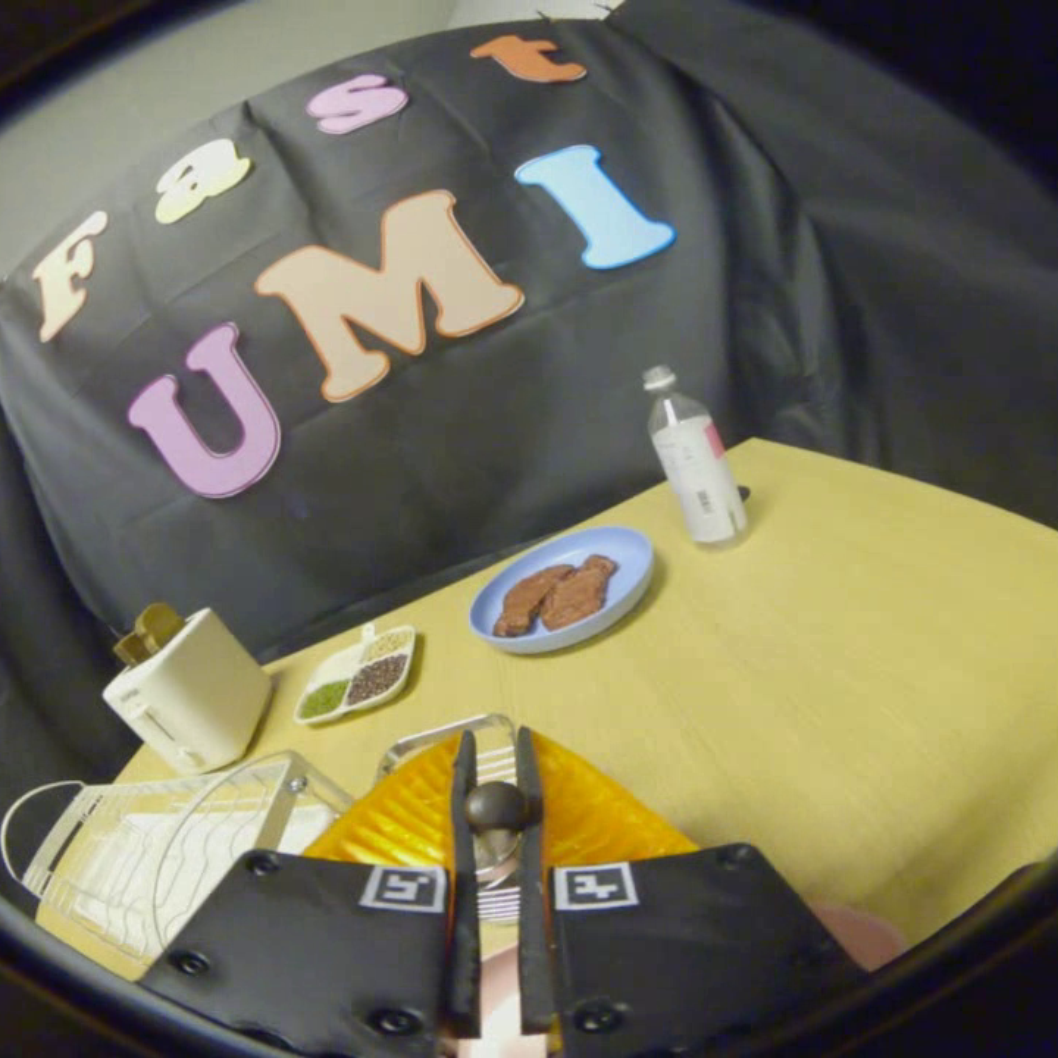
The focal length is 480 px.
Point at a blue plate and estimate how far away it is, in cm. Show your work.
Location: (613, 541)
Opposite edges: (479, 635), (651, 549)
Span in pixels = √((651 - 479)² + (635 - 549)²) = 192 px
Physical span ≈ 19.9 cm
Depth = focal length · physical span / span in pixels = 480 · 19.9 / 192 = 49.8 cm
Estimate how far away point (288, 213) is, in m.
0.594
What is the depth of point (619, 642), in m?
0.383
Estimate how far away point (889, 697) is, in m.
0.200
